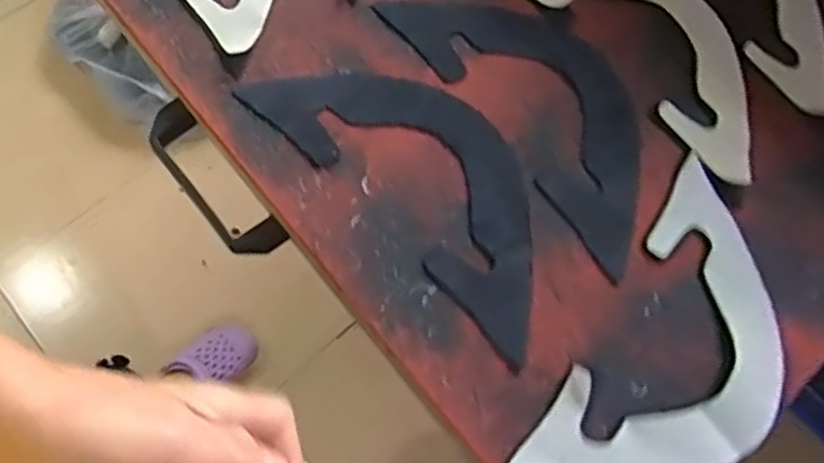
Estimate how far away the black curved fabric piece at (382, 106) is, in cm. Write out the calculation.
Edge pixels: (235, 86), (522, 365)
True size ~ 29.1 cm
Size in pixels = sqrt((522 - 235)**2 + (365 - 86)**2) = 400 px
Focal length ~ 670 px
Distance = focal length * true size / size in pixels = 670 * 29.1 / 400 = 48.7 cm
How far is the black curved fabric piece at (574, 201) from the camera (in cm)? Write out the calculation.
Edge pixels: (378, 2), (622, 278)
True size ~ 28.6 cm
Size in pixels = sqrt((622 - 378)**2 + (278 - 2)**2) = 368 px
Distance = focal length * true size / size in pixels = 670 * 28.6 / 368 = 52.1 cm
